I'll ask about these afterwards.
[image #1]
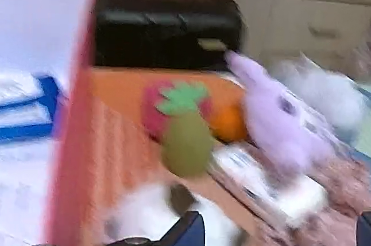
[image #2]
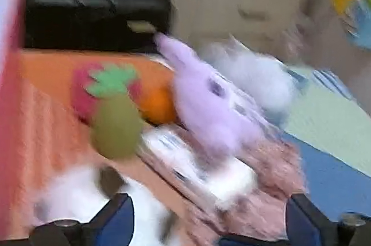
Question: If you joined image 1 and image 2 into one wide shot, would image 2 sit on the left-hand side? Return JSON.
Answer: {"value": "no"}

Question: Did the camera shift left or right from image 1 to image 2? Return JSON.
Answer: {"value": "right"}

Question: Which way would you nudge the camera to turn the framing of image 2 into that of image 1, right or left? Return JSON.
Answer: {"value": "left"}

